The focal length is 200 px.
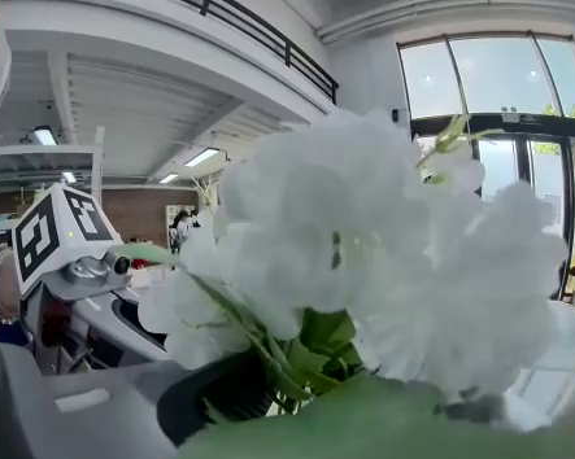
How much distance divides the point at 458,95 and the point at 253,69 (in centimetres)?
312.9

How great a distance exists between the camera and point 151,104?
6.755 feet

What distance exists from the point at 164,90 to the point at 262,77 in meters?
1.183

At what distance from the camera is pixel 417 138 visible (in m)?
2.718

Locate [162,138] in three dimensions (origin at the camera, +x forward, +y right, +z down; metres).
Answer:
(3.056, -2.222, -1.648)

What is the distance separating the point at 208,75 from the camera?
4.765 ft

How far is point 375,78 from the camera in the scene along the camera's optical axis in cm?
284.8

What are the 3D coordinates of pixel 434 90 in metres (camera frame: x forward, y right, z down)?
(2.416, 2.394, -2.388)

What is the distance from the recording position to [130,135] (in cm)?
267.0

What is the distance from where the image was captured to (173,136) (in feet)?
10.119

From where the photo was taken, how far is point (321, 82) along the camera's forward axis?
3005 millimetres

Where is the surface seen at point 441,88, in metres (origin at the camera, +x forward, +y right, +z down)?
(2.325, 2.493, -2.388)

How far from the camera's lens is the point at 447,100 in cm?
230.6

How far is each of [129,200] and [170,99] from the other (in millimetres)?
3957

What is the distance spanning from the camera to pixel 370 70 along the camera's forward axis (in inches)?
113.41

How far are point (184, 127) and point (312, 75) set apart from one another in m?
2.241
